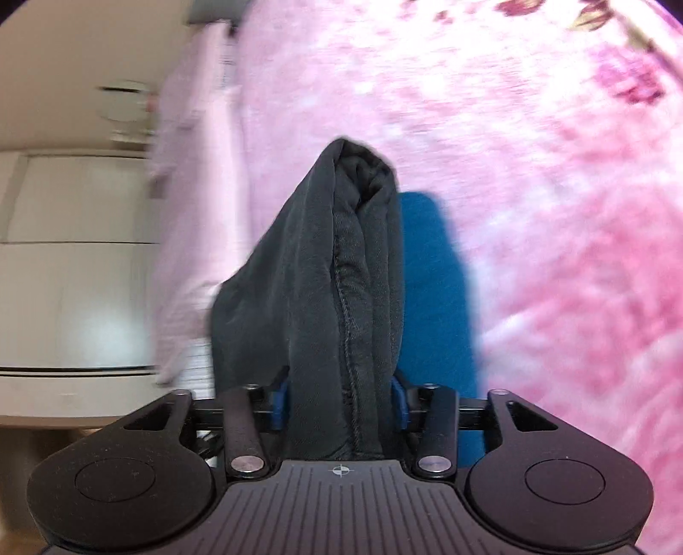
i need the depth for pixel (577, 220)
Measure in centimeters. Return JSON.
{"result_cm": 14.7}

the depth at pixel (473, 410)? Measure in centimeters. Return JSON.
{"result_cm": 8.7}

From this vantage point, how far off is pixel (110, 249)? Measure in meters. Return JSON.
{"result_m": 1.791}

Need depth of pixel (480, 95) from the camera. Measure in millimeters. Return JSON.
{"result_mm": 193}

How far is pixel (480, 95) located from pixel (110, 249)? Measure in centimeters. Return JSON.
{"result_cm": 235.8}

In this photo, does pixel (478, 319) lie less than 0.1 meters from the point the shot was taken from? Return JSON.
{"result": false}

